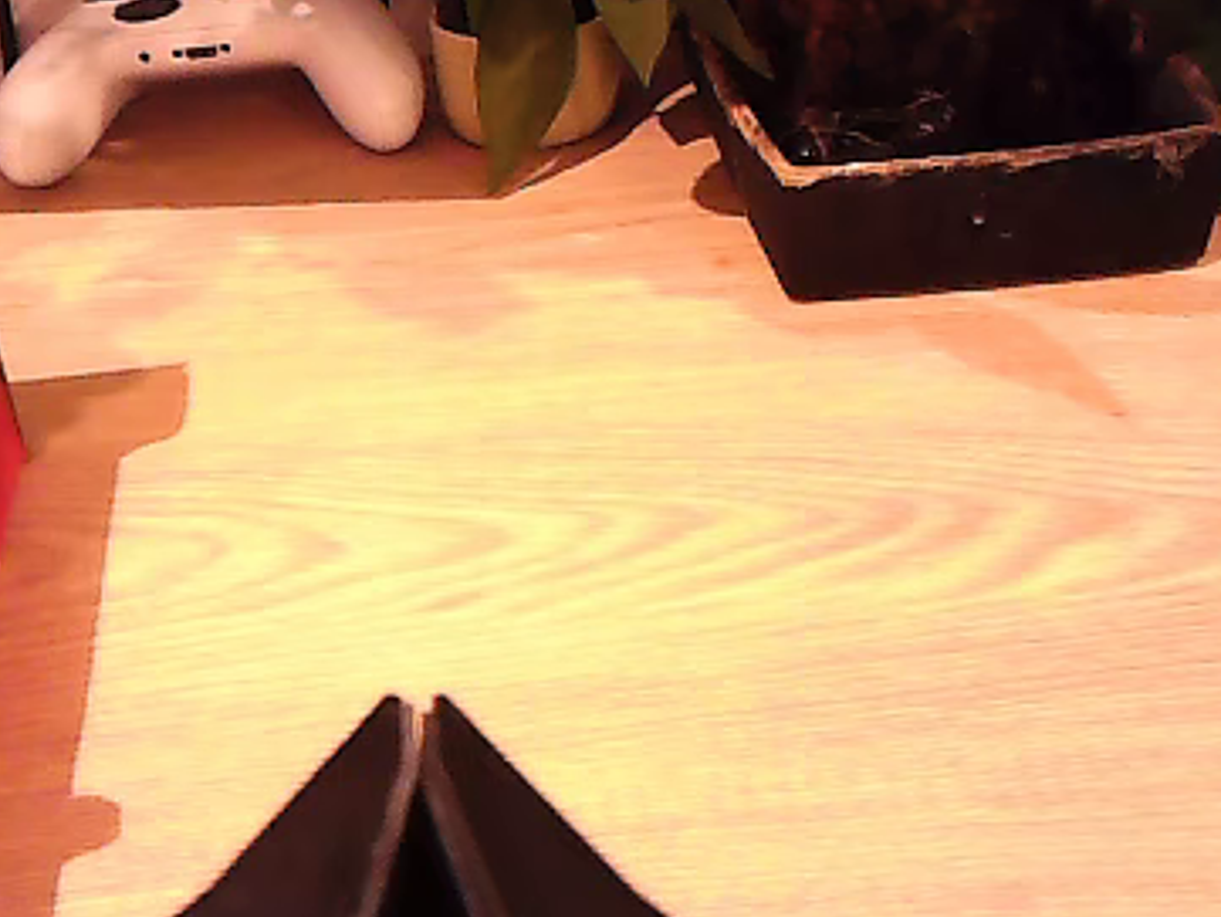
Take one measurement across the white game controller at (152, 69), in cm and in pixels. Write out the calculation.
Physical size ≈ 15.0 cm
Endpoints: (1, 84), (408, 44)
Size in pixels = sqrt((408 - 1)^2 + (84 - 44)^2) = 409 px
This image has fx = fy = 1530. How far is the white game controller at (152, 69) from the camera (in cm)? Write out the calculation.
Depth = focal length * physical size / size in pixels = 1530 * 15.0 / 409 = 56.1 cm
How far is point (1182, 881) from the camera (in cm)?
26.9
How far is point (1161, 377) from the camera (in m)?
0.394
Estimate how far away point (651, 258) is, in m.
0.474
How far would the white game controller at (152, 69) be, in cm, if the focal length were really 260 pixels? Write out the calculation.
Depth = focal length * physical size / size in pixels = 260 * 15.0 / 409 = 9.5 cm
